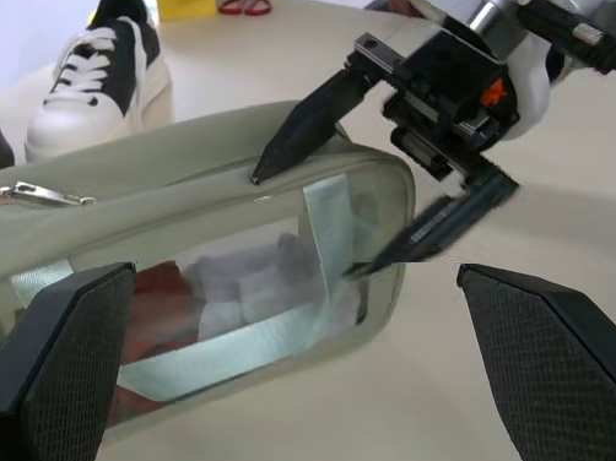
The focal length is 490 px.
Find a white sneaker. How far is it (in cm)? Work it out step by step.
Location: (111, 71)
Endpoints: (58, 62), (141, 110)
Size in pixels = √((141 - 58)² + (110 - 62)²) = 96 px
Real size ≈ 9.5 cm
Distance = focal length × real size / size in pixels = 490 × 9.5 / 96 = 48.5 cm
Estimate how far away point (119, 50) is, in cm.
48.4
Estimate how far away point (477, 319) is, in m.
0.10
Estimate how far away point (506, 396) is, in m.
0.09
